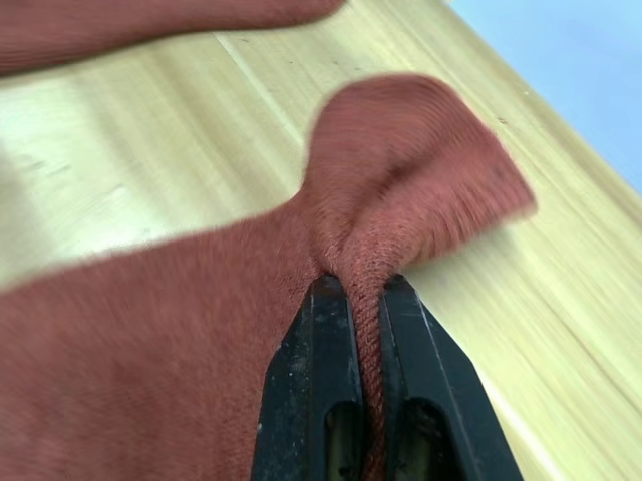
What depth does the camera see the point at (417, 307) at? -> 2.9 inches.
Estimate how far from the lens the point at (491, 64) is. -> 7.6 inches.
what depth is the point at (210, 25) at -> 6.4 inches.
Tell me the distance from the viewpoint to the point at (592, 274). -> 5.9 inches.
Determine the distance from the point at (491, 64) to the point at (94, 420). -> 8.4 inches.
